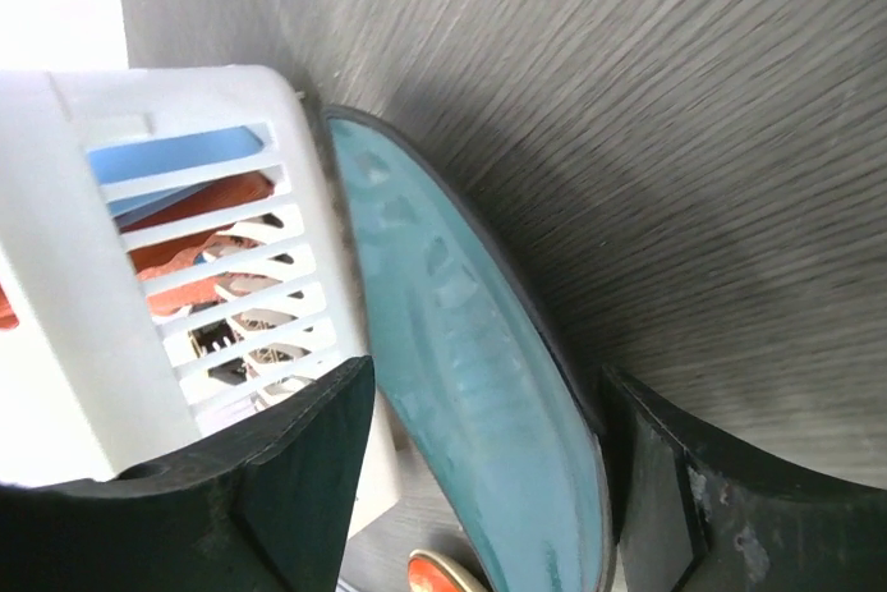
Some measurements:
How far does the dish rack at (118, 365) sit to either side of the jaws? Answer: Roughly 5.8 inches left.
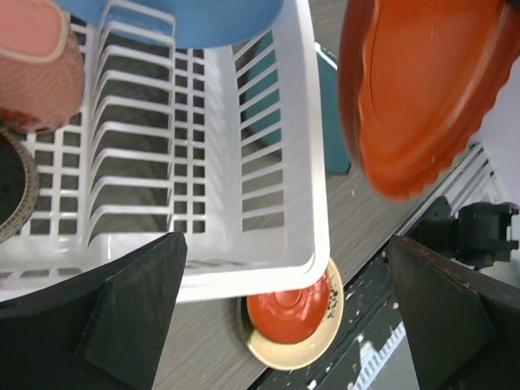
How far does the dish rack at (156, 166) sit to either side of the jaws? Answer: Roughly 4.8 inches left.
